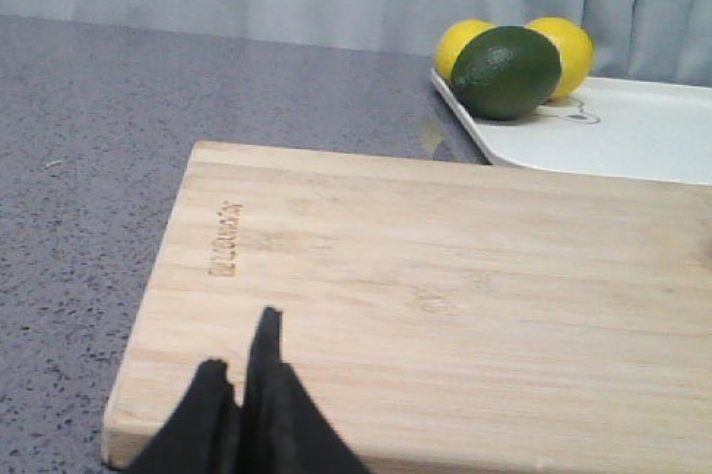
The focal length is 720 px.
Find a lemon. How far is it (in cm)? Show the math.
Location: (570, 40)
Endpoints: (553, 16), (577, 85)
Size in the image = √((577 − 553)² + (85 − 16)²) = 73 px
Physical size ≈ 6.1 cm
Depth = focal length × physical size ÷ size in the image = 720 × 6.1 ÷ 73 = 60.2 cm
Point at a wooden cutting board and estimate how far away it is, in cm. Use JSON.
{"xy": [503, 329], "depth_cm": 25.2}
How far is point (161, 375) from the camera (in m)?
0.214
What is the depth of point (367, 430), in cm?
20.0
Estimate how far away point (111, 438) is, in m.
0.196
